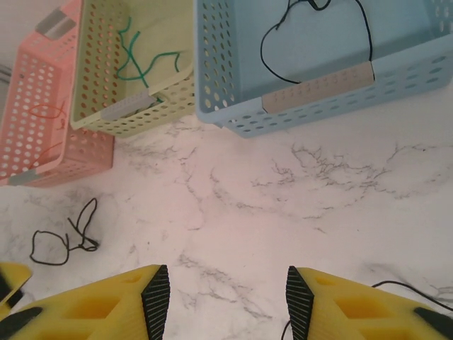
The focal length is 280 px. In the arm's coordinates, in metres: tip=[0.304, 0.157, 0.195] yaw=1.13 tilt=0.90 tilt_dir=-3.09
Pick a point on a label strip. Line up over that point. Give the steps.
Label strip: at (318, 86)
Spot straight below the gripper: (335, 268)
Offset right in the image ~ 0.019 m (as if seen from straight overhead; perspective puts the point's pixel left of the landing spot)
Offset up in the image ~ 0.125 m
Image right, in the arm's axes = (cos(yaw), sin(yaw)) = (cos(1.13), sin(1.13)) = (0.427, 0.904)
Image up, in the arm's axes = (-sin(yaw), cos(yaw)) = (-0.904, 0.427)
Move = offset right * image right + offset up * image up = 0.019 * (0.427, 0.904) + 0.125 * (-0.904, 0.427) = (-0.105, 0.071) m
Target = tip + move = (0.304, 0.157) + (-0.105, 0.071) = (0.199, 0.228) m
Length of the move = sqrt((-0.105)**2 + 0.071**2) = 0.127 m
Lined up before moving (within 0.02 m)? 0.127 >= 0.02, so no
